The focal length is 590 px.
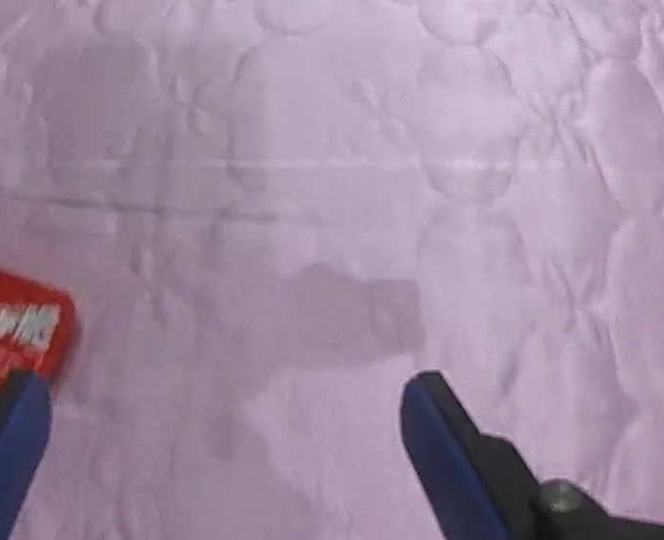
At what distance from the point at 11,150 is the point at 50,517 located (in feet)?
0.471

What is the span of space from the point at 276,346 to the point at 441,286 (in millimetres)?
58

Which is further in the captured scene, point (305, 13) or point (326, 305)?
point (305, 13)

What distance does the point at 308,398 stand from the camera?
183mm

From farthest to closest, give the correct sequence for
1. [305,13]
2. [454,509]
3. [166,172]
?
1. [305,13]
2. [166,172]
3. [454,509]

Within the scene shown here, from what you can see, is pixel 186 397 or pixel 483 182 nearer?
pixel 186 397

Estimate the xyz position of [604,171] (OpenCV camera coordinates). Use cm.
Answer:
(10.8, -3.5, 21.1)

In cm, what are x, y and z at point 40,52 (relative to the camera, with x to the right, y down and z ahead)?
(-12.6, -9.6, 22.4)

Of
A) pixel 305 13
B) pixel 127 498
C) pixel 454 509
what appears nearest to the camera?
pixel 454 509

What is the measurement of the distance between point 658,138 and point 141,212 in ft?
0.688

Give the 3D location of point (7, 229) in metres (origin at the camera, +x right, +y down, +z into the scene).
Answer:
(-0.121, -0.014, 0.198)

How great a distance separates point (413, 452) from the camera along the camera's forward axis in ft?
0.370

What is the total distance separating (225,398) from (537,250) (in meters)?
0.117

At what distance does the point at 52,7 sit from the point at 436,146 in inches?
7.32

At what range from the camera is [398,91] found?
0.720 ft

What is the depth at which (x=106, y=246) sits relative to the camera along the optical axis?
0.645 feet

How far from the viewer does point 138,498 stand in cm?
17.0

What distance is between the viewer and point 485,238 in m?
0.201

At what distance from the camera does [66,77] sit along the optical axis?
220 millimetres

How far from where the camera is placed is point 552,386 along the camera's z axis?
18.5cm

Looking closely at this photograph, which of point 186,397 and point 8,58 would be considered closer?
point 186,397

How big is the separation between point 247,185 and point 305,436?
0.089 meters

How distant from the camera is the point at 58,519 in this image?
16.6 cm
